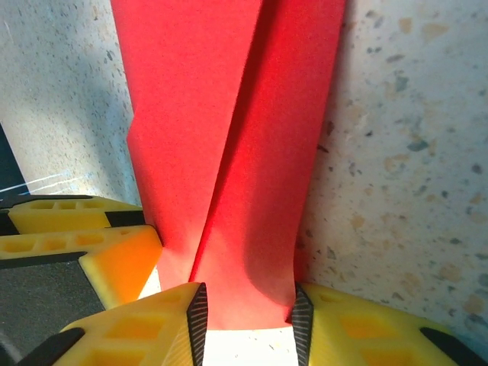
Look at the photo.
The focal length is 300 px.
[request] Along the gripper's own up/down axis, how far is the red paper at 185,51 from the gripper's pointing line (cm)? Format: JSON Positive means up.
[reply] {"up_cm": 6.9}
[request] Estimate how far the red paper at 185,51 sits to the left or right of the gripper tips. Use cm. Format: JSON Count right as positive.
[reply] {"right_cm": -1.9}
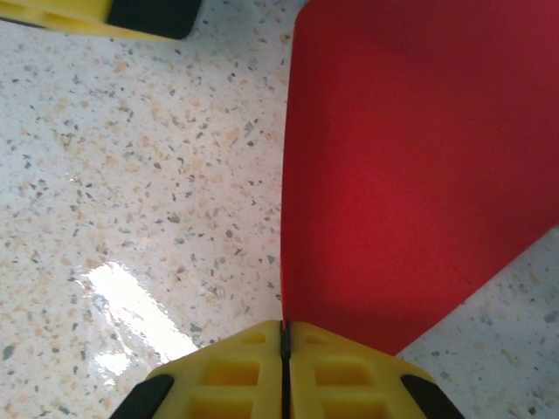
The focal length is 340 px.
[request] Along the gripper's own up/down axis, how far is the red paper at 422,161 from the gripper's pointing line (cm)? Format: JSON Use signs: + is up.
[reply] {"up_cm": 3.6}
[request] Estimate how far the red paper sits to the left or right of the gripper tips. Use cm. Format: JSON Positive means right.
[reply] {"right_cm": 4.7}
